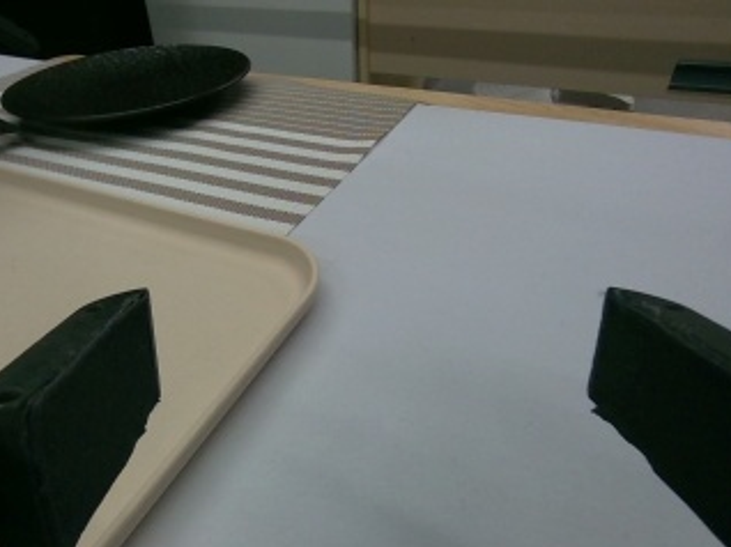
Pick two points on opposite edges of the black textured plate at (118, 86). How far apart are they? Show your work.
Actual size ≈ 20.0 cm
Opposite edges: (3, 104), (250, 63)
Size in pixels = √((250 − 3)² + (104 − 63)²) = 250 px
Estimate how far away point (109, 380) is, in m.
0.078
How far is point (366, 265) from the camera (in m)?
0.236
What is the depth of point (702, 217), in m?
0.257
